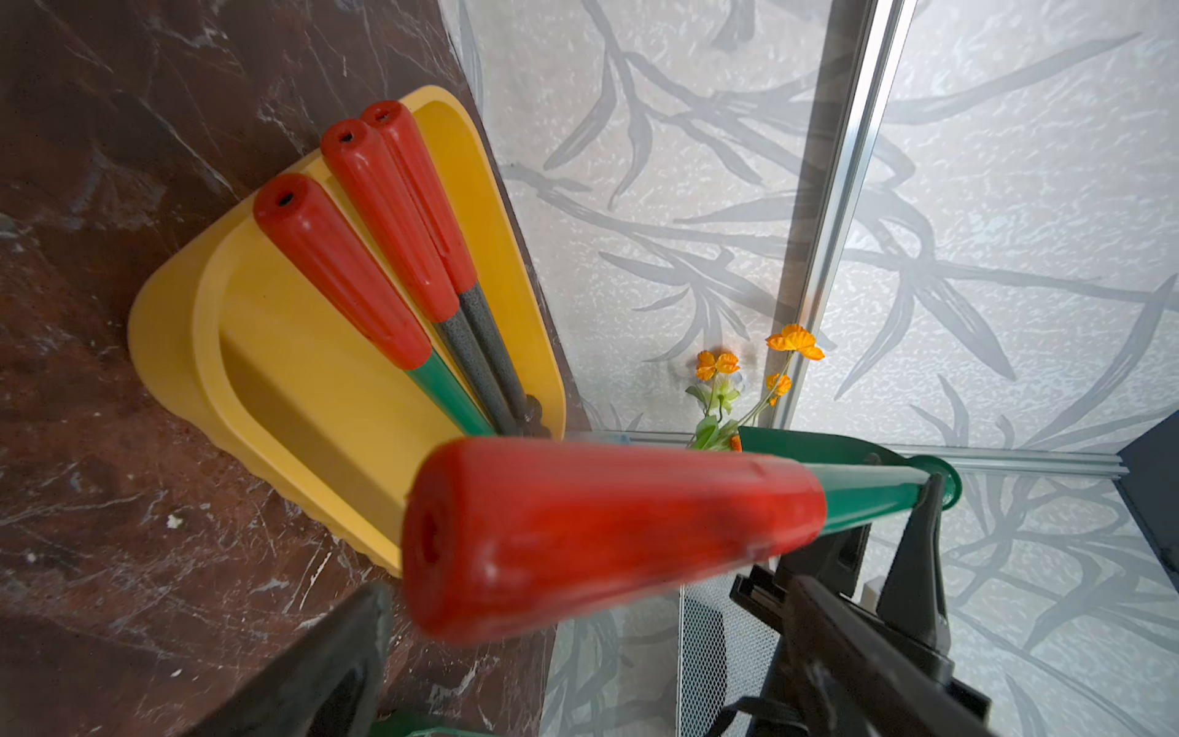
- 2 in: is the red grip at (296, 213) wider than that? (Y/N)
- N
- To grasp the red handle at (358, 157), what opening width is needed?
- 1.0 in
- Need the red grip at (296, 213)'s length.
- 4.2 in
- Could you figure out which of the red handle at (358, 157) and the red grip at (296, 213) is farther away?
- the red handle
